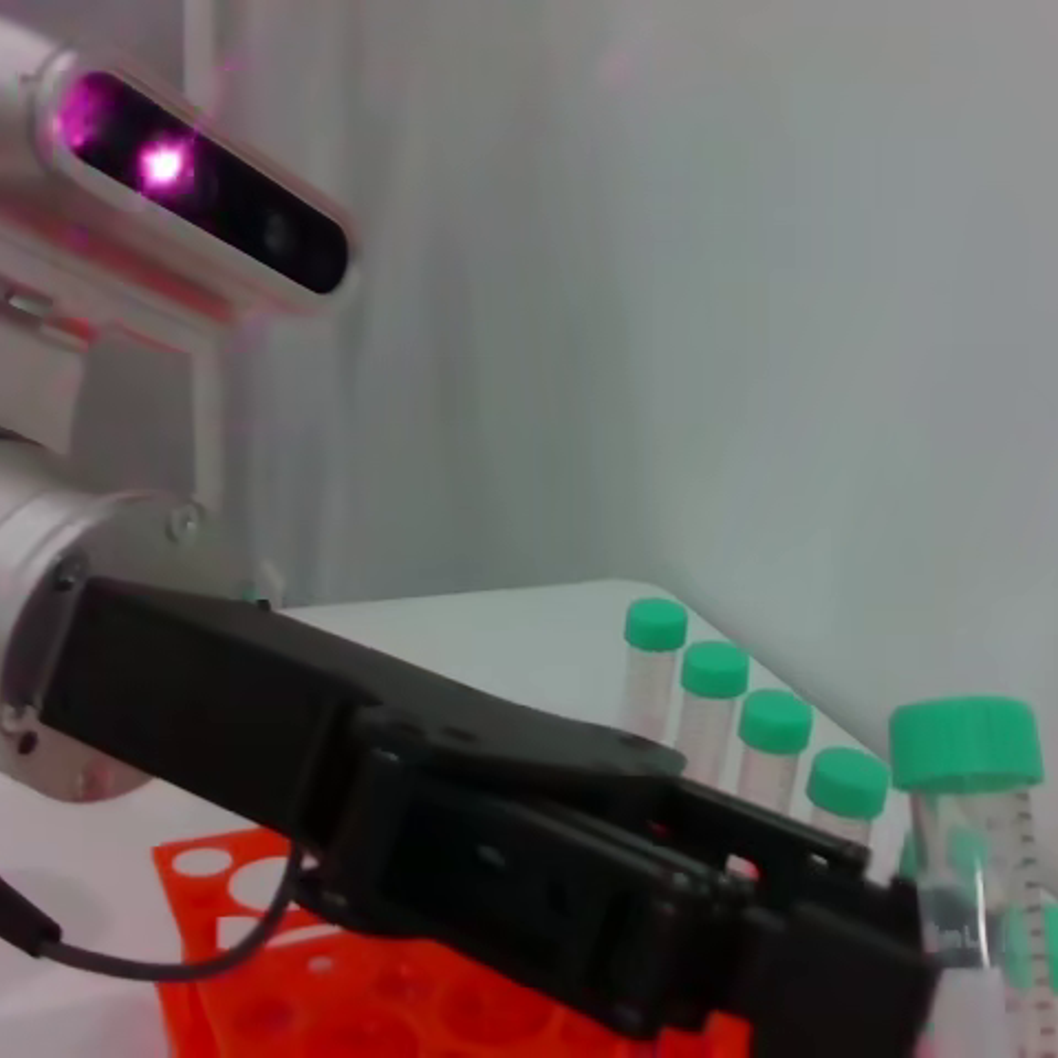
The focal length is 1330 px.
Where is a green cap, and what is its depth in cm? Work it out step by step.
Position in the image: (845, 776)
Endpoints: (813, 773), (887, 792)
Size in the image = sqrt((887 - 813)^2 + (792 - 773)^2) = 76 px
Actual size: about 2.0 cm
Depth = focal length * actual size / size in the image = 1330 * 2.0 / 76 = 35.0 cm
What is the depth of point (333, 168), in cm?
114.8
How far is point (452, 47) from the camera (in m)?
0.928
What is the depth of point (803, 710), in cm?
38.8
